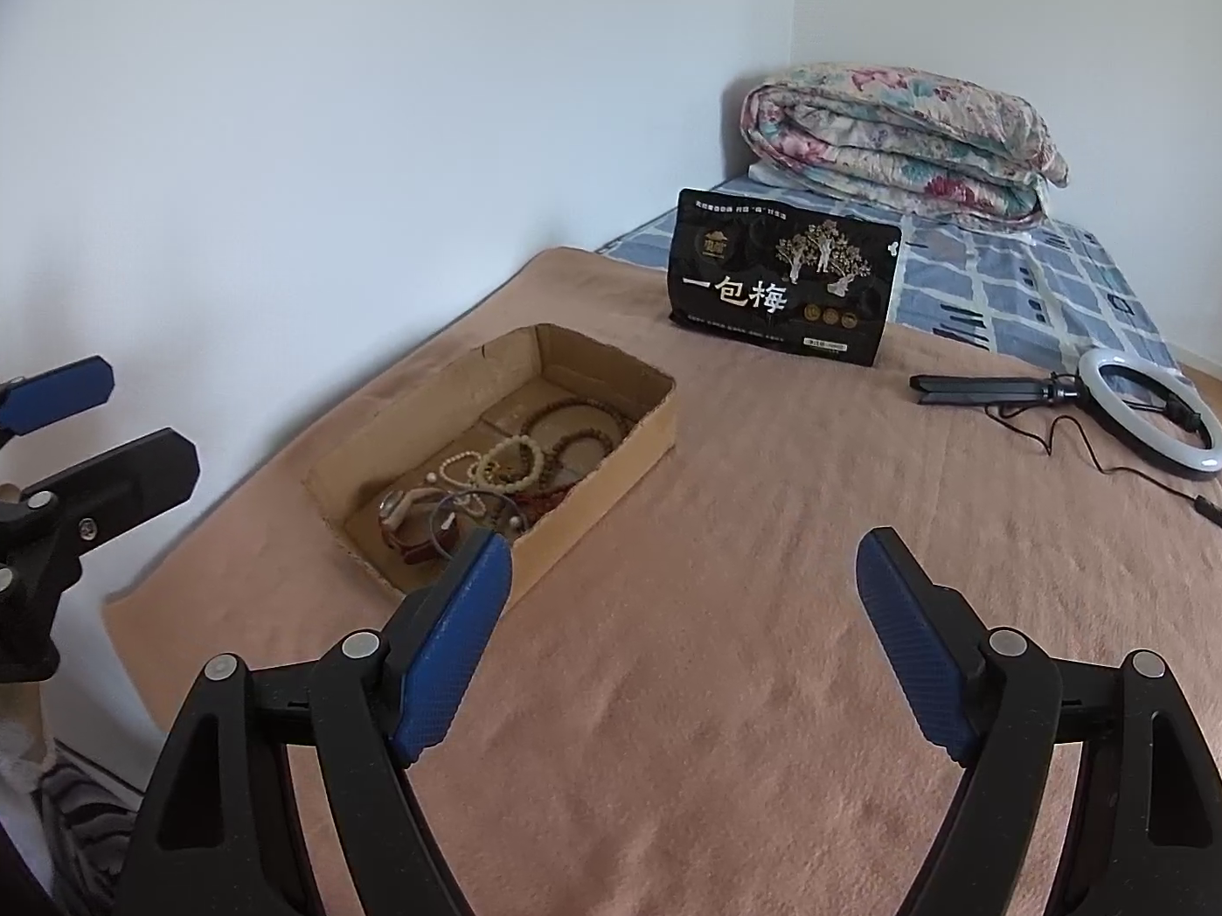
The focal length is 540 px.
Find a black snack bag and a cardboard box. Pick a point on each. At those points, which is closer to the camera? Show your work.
Black snack bag: at (770, 273), depth ≈ 54.2 cm
Cardboard box: at (474, 403), depth ≈ 44.8 cm
Depths: 44.8 < 54.2
Closer: cardboard box
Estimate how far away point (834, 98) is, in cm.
99.1
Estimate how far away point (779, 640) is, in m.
0.303
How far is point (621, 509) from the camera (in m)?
0.389
